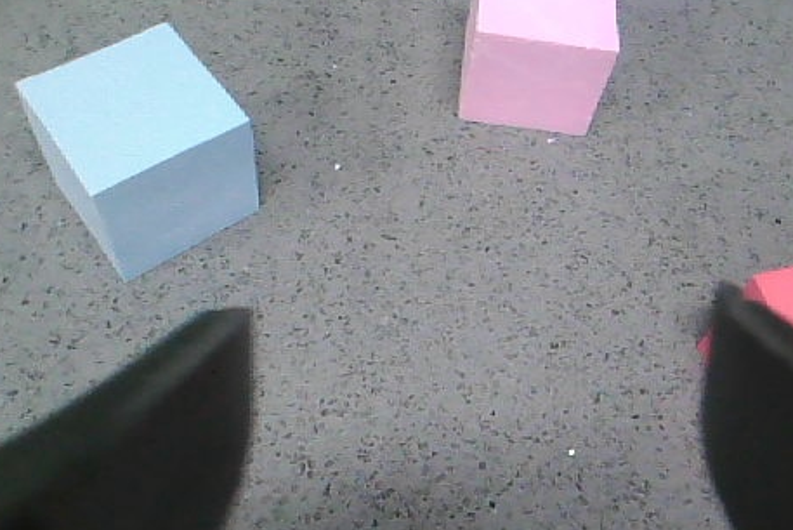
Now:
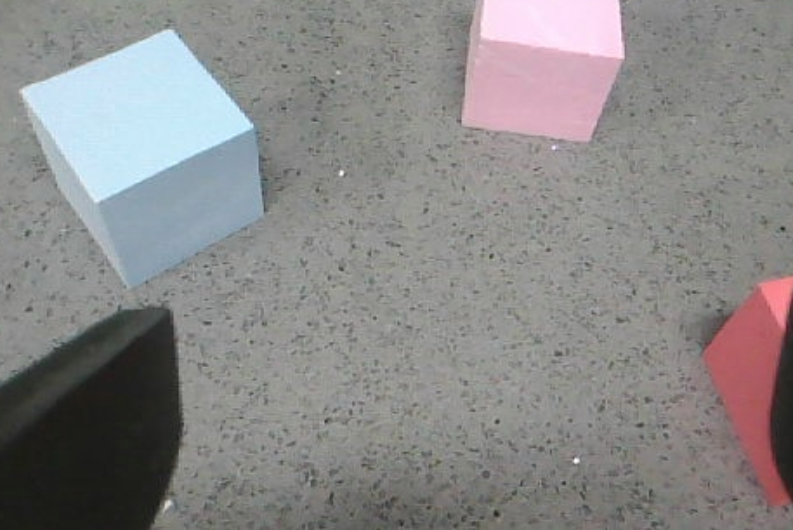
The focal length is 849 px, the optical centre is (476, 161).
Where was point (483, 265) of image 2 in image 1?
[479, 257]
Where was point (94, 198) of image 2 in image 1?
[89, 192]
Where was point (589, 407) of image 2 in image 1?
[584, 399]
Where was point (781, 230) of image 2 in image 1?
[776, 223]
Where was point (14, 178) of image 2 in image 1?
[10, 171]
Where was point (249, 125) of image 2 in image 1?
[245, 119]
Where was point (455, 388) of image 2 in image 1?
[451, 380]
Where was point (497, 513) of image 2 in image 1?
[492, 504]
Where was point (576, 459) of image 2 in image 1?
[572, 450]
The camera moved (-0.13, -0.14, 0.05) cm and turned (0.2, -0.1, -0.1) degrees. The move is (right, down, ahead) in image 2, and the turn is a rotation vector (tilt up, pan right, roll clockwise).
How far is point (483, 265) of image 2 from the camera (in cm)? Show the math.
Match in image 1: (479, 257)
Lens distortion: small
With the camera's turn undone = (479, 257) rotated by (-0.2, 0.1, 0.1) degrees = (480, 260)
Disparity in y = 260 - 265 = -5 px, too small to triangulate
Depth ≈ 36.0 cm
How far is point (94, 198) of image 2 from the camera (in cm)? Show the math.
Match in image 1: (89, 192)
Lens distortion: small
With the camera's turn undone = (89, 192) rotated by (-0.2, 0.1, 0.1) degrees = (91, 194)
Disparity in y = 194 - 198 = -4 px, too small to triangulate
Depth ≈ 28.5 cm
